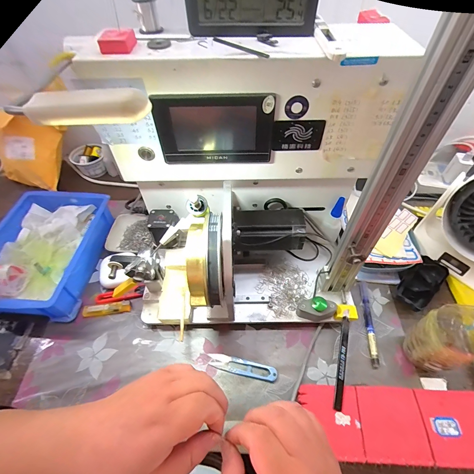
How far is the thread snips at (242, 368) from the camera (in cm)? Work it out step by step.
Opposite edges: (208, 356), (277, 374)
Physical size across the view ~ 10.8 cm
Size in the image = sqrt((277 - 208)**2 + (374 - 356)**2) = 71 px
Focal length ~ 270 px
Depth = focal length * physical size / size in the image = 270 * 10.8 / 71 = 41.1 cm
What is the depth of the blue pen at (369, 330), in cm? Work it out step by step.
Opposite edges: (362, 282), (376, 368)
Physical size across the view ~ 14.3 cm
Size in the image = sqrt((376 - 362)**2 + (368 - 282)**2) = 87 px
Depth = focal length * physical size / size in the image = 270 * 14.3 / 87 = 44.4 cm
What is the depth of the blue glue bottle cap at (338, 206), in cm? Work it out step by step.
Opposite edges: (344, 197), (333, 218)
Physical size across the view ~ 3.9 cm
Size in the image = sqrt((344 - 333)**2 + (218 - 197)**2) = 24 px
Depth = focal length * physical size / size in the image = 270 * 3.9 / 24 = 43.9 cm
